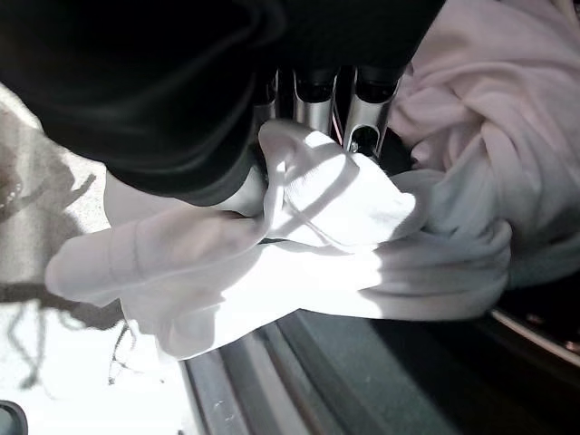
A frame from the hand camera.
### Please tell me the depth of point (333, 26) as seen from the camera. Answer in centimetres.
Looks like 6.0 cm.

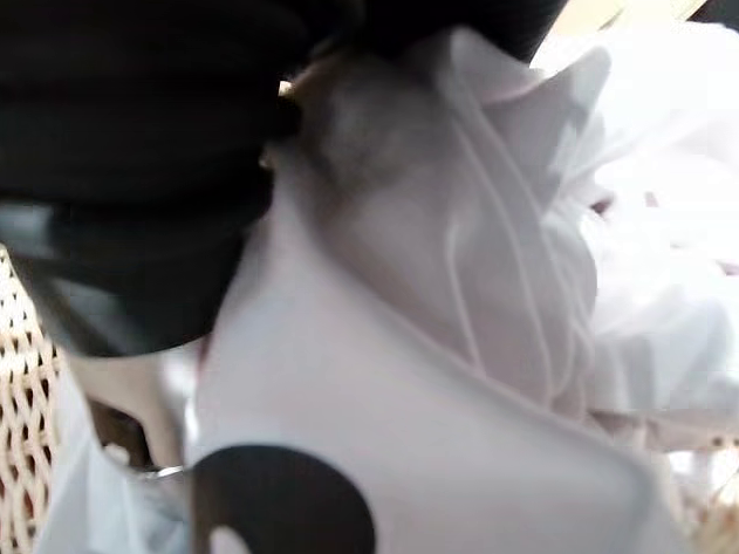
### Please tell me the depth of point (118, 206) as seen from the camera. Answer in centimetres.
Looks like 4.9 cm.

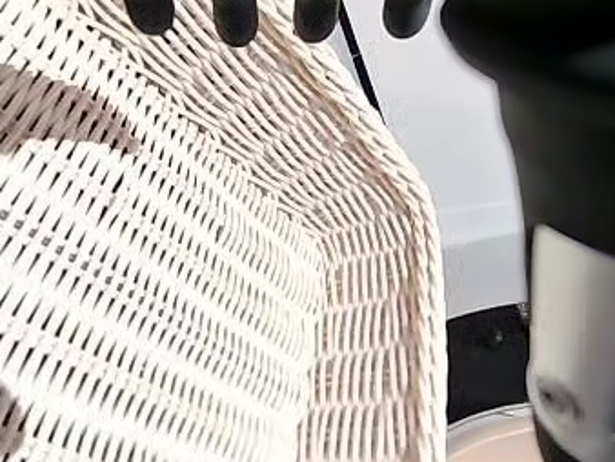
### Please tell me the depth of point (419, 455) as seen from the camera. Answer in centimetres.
Looks like 26.1 cm.

